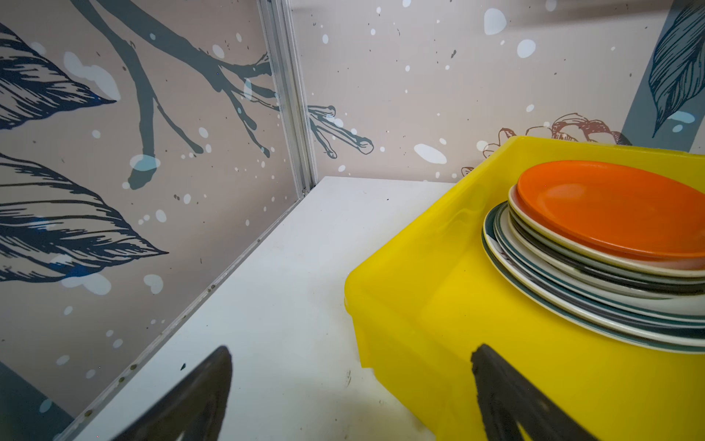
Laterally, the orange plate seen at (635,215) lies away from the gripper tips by 26 cm right.
